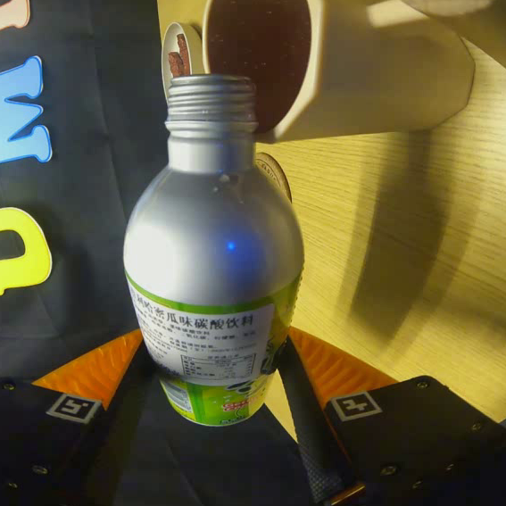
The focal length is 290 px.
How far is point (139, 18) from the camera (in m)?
0.629
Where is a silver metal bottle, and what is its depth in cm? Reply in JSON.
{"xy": [213, 240], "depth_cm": 8.0}
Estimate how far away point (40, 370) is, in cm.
80.8
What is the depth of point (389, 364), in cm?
19.8
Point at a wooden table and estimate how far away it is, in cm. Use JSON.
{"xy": [441, 240], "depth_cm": 14.7}
